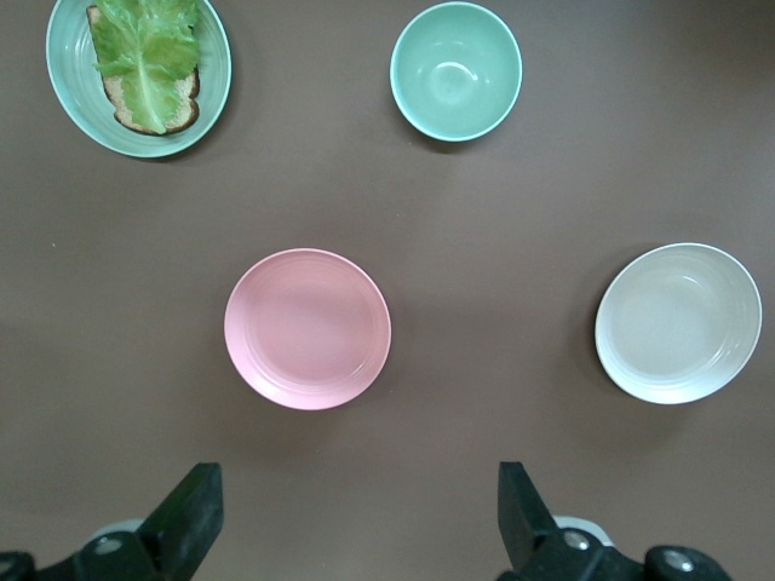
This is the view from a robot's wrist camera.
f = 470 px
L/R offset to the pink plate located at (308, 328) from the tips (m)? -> Left: 0.093 meters.
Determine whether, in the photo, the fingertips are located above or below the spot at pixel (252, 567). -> Above.
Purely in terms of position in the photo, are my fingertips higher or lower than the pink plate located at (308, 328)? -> Lower.
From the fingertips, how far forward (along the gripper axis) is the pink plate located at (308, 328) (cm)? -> 41.7 centimeters.
